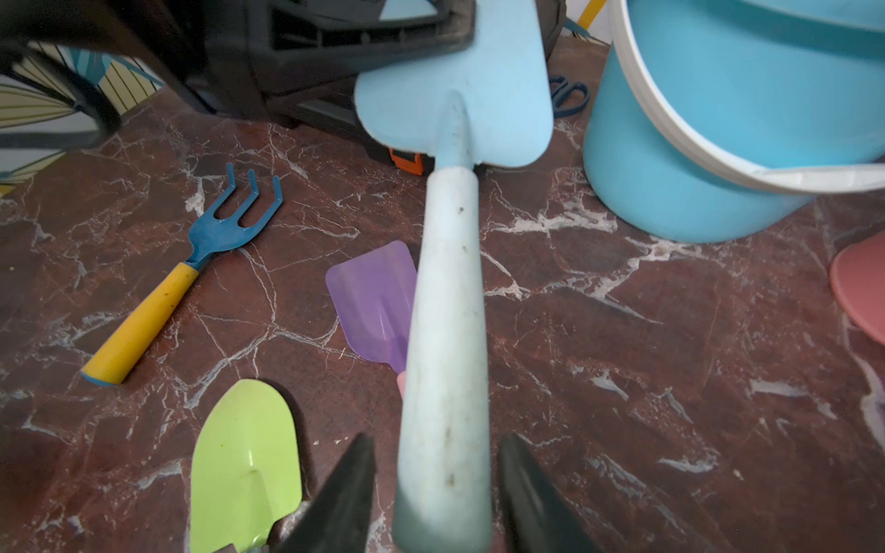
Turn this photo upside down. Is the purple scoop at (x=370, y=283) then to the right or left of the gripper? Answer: right
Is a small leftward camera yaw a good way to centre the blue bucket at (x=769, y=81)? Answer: no
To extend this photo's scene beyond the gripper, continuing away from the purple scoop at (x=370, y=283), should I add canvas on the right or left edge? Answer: right
